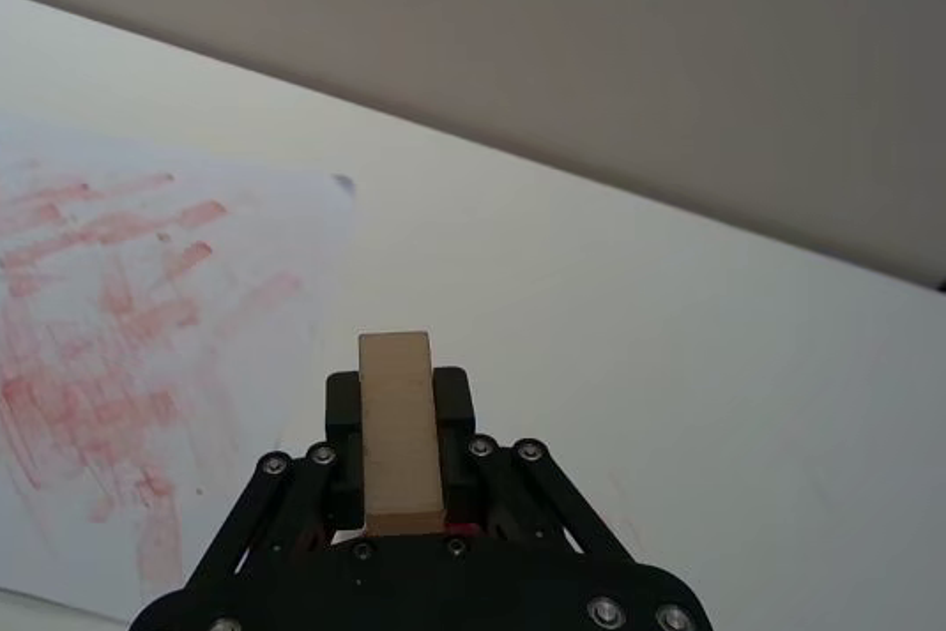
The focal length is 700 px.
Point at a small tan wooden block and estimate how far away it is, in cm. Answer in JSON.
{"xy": [398, 398], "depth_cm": 15.5}
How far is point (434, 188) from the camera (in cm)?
34.4
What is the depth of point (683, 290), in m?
0.322
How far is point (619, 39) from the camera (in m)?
0.335
